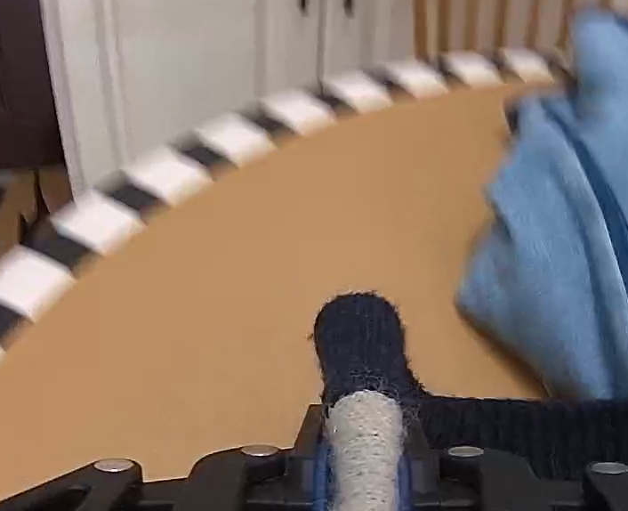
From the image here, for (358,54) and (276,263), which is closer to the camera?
(276,263)

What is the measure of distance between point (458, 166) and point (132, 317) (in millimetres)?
182

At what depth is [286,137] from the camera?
0.35 metres

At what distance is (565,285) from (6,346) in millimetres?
203

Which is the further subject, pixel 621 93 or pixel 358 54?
pixel 358 54

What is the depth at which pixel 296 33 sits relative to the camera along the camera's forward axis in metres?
1.06

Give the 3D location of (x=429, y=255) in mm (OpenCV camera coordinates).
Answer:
(48, 0, 276)

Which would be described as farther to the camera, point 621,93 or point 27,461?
point 621,93

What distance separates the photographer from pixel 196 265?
26.6cm

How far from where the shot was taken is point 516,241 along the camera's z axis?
23.8 cm

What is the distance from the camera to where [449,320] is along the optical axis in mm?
245

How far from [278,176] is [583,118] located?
0.14 meters

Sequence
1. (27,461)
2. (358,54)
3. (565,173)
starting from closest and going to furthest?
1. (27,461)
2. (565,173)
3. (358,54)

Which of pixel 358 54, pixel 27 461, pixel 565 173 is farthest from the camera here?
pixel 358 54

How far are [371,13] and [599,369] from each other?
953 millimetres

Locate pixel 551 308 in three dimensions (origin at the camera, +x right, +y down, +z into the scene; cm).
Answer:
(8.1, 1.8, 21.9)

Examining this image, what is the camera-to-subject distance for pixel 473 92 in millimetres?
407

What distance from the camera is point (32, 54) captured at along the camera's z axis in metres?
1.54

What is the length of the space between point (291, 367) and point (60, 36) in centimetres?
100.5

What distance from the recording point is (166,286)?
0.26 m

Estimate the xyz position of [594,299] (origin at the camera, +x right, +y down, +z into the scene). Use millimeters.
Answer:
(96, 15, 215)

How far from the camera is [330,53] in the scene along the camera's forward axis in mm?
1091

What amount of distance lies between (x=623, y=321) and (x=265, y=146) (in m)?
0.20
